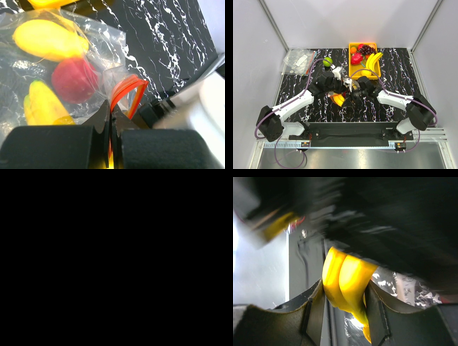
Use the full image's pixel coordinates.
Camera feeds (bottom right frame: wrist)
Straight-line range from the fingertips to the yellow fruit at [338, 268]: 1.5 in.
